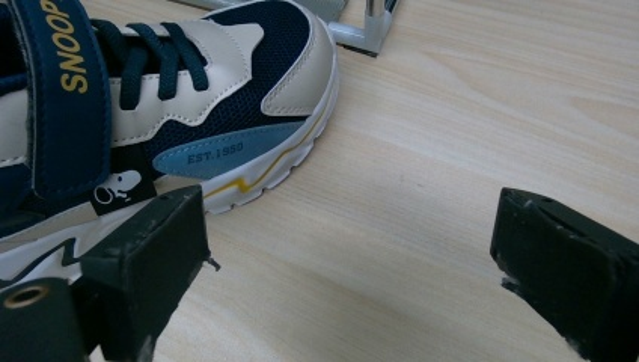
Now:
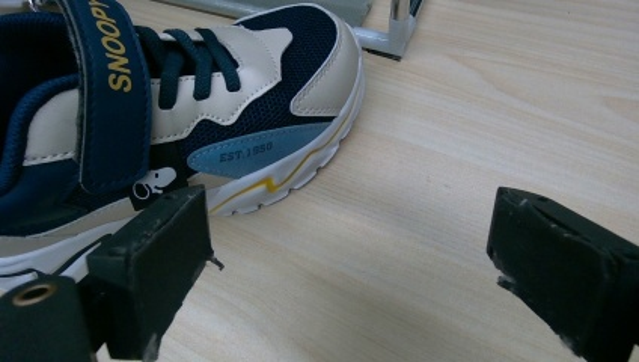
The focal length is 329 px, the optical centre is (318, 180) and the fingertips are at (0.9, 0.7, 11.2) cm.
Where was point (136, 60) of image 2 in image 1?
[93, 59]
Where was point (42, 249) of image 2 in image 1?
out of view
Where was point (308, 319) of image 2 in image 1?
[280, 320]
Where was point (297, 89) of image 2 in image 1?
[268, 88]
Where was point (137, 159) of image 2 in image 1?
[97, 162]
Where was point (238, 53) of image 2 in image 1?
[207, 50]
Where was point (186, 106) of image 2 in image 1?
[150, 106]
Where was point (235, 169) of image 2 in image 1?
[205, 171]
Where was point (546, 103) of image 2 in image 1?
[518, 102]
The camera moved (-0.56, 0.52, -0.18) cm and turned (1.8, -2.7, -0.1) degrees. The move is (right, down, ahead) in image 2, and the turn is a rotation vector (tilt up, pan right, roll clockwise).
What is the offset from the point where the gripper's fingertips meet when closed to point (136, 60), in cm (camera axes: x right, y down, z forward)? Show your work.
In image 1: (93, 59)
Lens distortion: small
With the camera's turn undone = (93, 59) rotated by (-1.8, 2.7, 0.1) degrees = (117, 74)
Parallax in x = 117 - 136 = -19 px
Pixels from centre = 117 - 318 = -201 px
Depth = (focal length * move right - pixels from centre * move ahead) / parallax = (329 * (-0.56) - (-201) * (-0.18)) / (-19) = (-184.24 - 36.18) / (-19) = -220.42 / (-19) = 11.6 cm
Right of the camera = (x - centre x) * depth / focal length = (136 - 318) * 11.6 / 329 = -6.4 cm
Down from the camera = (y - centre y) * depth / focal length = (60 - 180) * 11.6 / 329 = -4.2 cm
Offset = (right, down, depth) - fingertips = (-6.4, -4.2, 11.6) - (0.9, 0.7, 11.2) = (-7.3, -4.9, 0.4) cm
Would the fingertips close on that exact spot? no
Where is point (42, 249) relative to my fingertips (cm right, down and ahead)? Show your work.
In image 1: out of view, so can't triangulate
Estimated depth ~ 13.9 cm
Right of the camera ~ -11.8 cm
Down from the camera ~ 3.0 cm
Offset = (right, down, depth) - fingertips = (-11.8, 3.0, 13.9) - (0.9, 0.7, 11.2) = (-12.7, 2.3, 2.7) cm
Would the fingertips close on that exact spot? no
